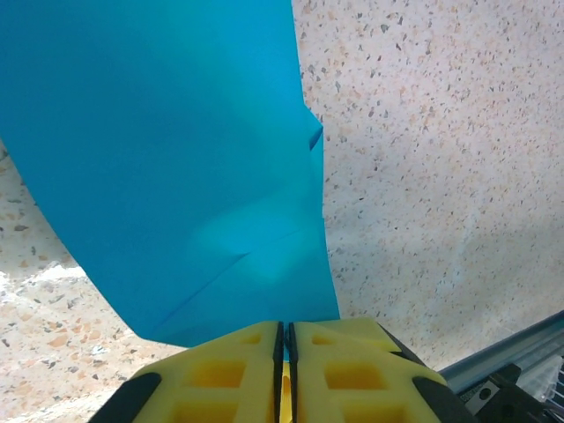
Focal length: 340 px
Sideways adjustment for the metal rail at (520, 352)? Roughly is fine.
right: 28 cm
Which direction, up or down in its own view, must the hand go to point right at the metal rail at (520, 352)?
down
